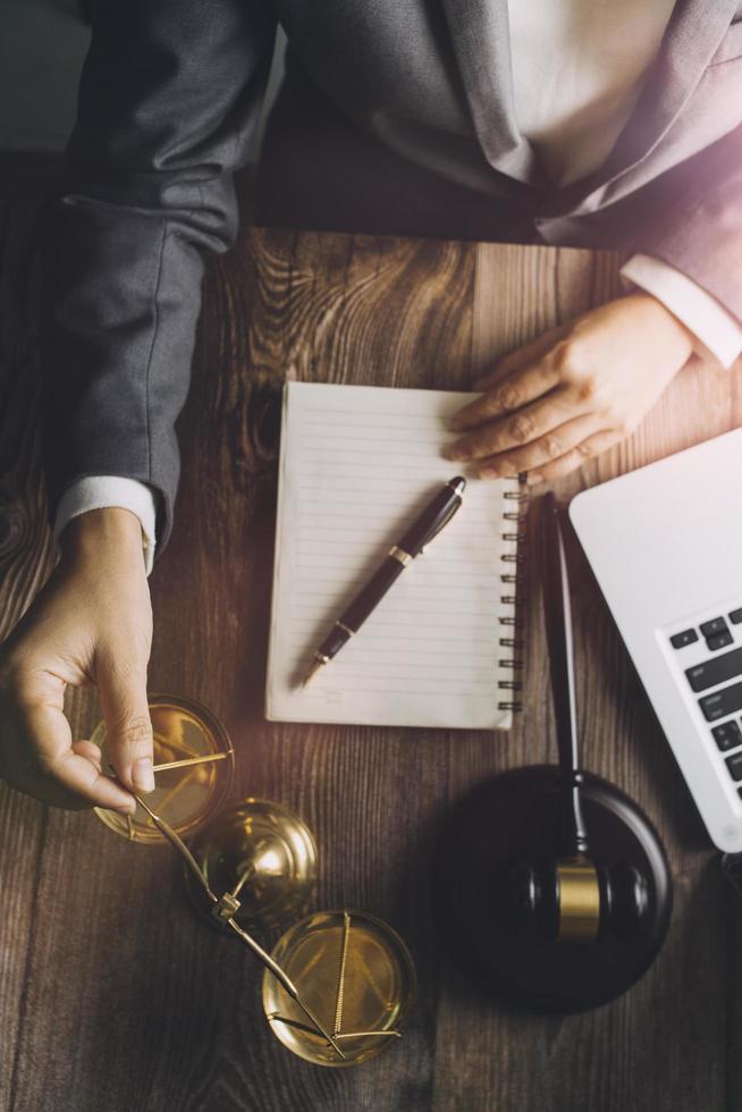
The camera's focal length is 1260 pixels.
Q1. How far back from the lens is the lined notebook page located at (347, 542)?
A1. Around 76.3 cm.

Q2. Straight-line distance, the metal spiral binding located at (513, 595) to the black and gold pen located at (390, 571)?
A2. Around 7.7 cm.

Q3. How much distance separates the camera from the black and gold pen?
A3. Around 74.8 cm.

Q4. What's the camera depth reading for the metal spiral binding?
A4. Around 76.2 cm.

